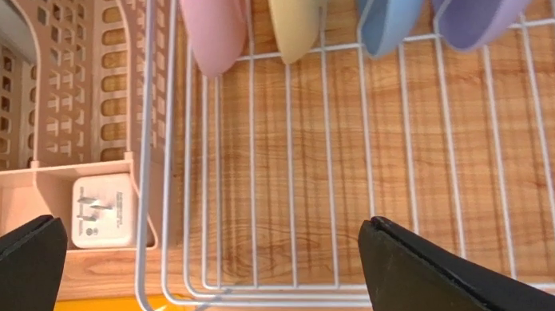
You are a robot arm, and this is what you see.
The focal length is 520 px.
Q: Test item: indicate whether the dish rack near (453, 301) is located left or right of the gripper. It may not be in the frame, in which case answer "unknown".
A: Easy: right.
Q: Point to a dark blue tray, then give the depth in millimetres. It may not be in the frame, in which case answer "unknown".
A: unknown
